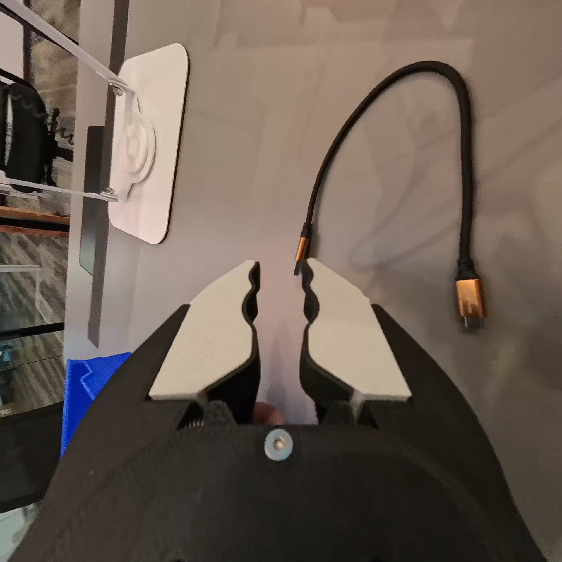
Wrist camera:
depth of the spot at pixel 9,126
Approx. 137.8 cm.
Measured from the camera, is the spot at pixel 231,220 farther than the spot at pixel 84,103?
No.
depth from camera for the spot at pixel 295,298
Approx. 20.0 cm.
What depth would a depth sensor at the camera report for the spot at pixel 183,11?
Approx. 25.7 cm.
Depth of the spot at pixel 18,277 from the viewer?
Approx. 379.9 cm.
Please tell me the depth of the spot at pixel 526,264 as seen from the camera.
Approx. 12.2 cm.
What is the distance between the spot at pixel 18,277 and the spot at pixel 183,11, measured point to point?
Approx. 543.6 cm.
